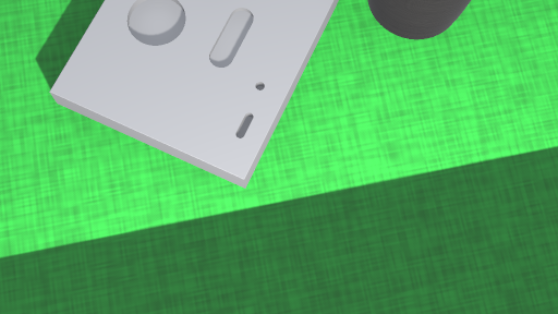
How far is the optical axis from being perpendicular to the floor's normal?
74°
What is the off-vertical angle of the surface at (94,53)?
90°
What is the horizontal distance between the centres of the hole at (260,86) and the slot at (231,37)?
2 inches
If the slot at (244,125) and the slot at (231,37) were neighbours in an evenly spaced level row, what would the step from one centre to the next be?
3 inches
